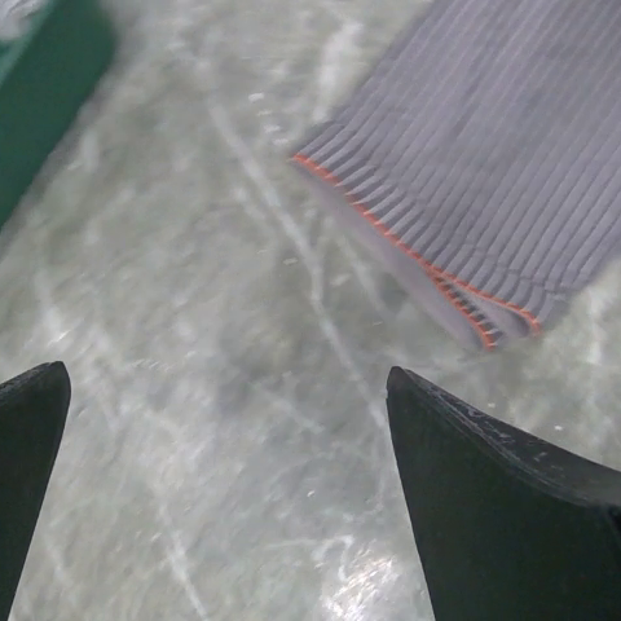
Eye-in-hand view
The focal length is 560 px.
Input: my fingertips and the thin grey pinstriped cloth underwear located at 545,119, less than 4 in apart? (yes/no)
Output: no
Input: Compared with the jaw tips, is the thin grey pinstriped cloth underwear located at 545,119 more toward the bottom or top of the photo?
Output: top
